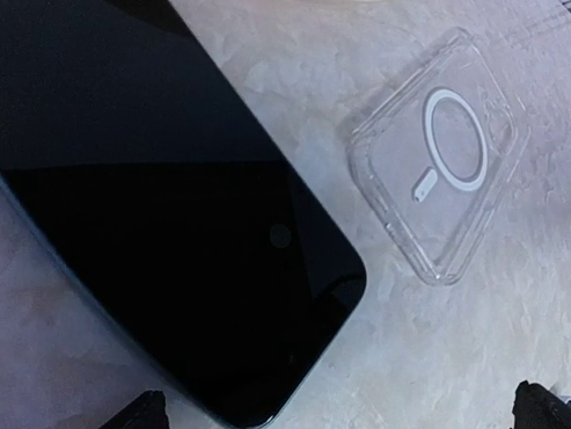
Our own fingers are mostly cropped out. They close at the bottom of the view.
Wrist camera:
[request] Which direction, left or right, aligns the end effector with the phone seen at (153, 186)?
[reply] left
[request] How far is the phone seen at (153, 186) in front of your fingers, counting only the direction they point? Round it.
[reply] 1 inch
